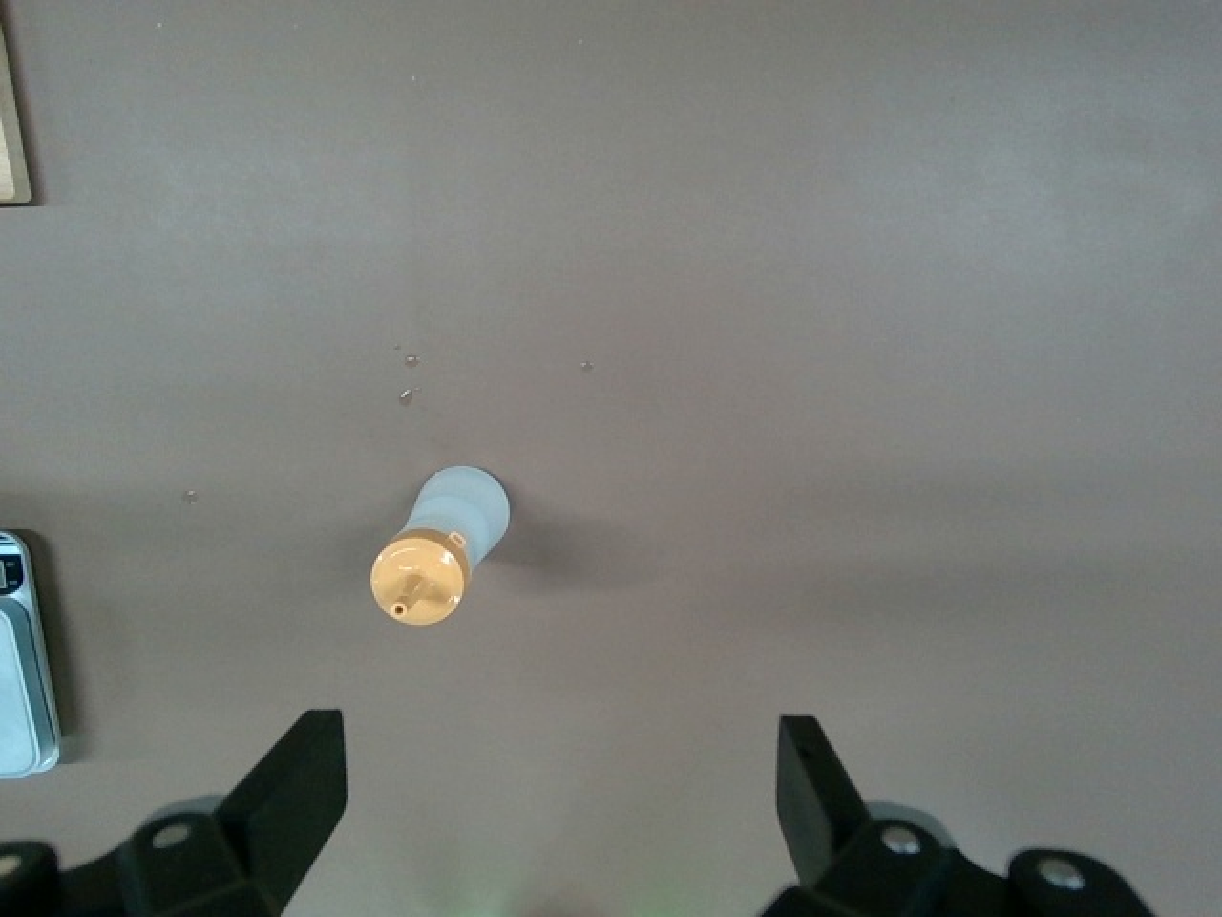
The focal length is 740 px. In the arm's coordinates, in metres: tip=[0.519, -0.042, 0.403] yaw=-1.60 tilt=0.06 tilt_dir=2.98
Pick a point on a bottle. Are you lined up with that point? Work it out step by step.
Bottle: at (461, 514)
Spot straight below the gripper: (600, 447)
Gap right in the picture ≈ -0.088 m
Gap up in the picture ≈ -0.029 m
Picture right, in the arm's axes = (cos(yaw), sin(yaw)) = (cos(-1.60), sin(-1.60)) = (-0.029, -1.000)
Picture up, in the arm's axes = (-sin(yaw), cos(yaw)) = (1.000, -0.029)
Move = gap right × picture right + gap up × picture up = -0.088 × (-0.029, -1.000) + (-0.029) × (1.000, -0.029) = (-0.026, 0.089) m
New position = tip + move = (0.519, -0.042) + (-0.026, 0.089) = (0.493, 0.047) m
Length of the move = √((-0.026)² + 0.089²) = 0.093 m
Lined up (within 0.02 m)? 0.093 ≥ 0.02, so no
